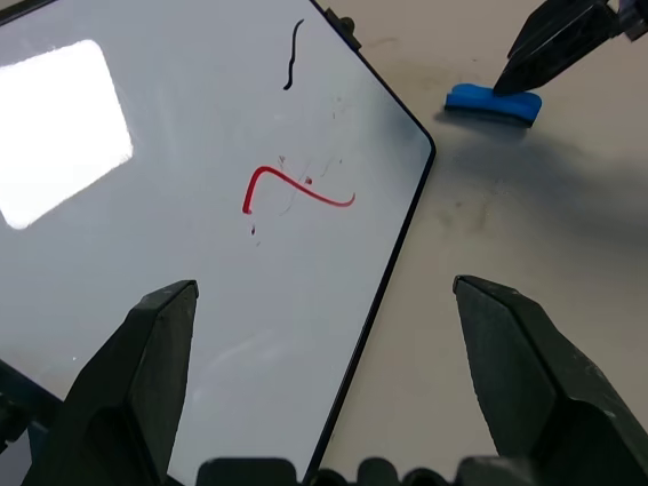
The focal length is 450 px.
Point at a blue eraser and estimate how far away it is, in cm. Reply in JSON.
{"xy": [469, 97], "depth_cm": 36.1}
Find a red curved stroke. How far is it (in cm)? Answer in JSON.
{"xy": [261, 170], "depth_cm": 22.3}
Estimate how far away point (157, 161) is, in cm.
18.7
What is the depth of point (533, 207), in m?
0.303
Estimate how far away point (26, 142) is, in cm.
15.6
